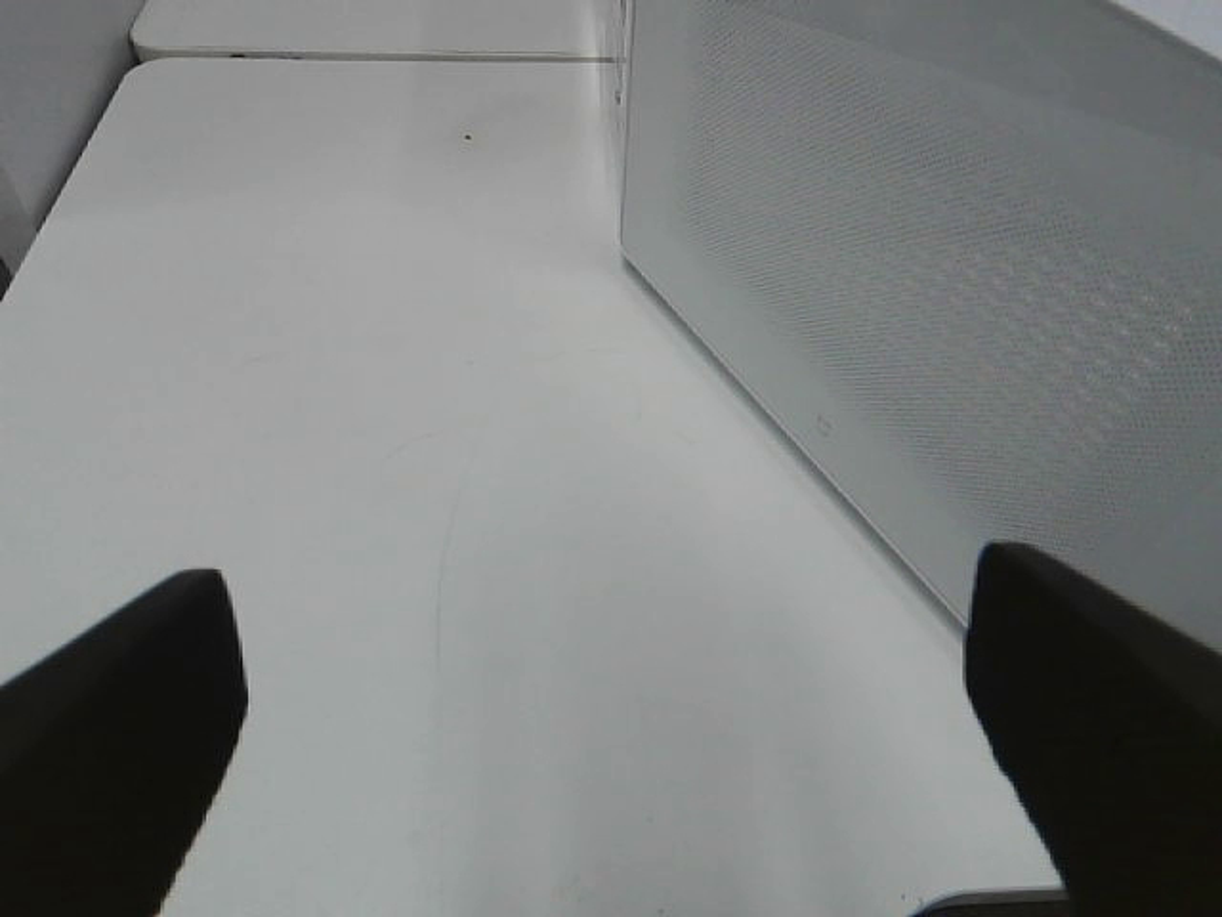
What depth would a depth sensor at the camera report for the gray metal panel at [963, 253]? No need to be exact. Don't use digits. three hundred seventeen millimetres
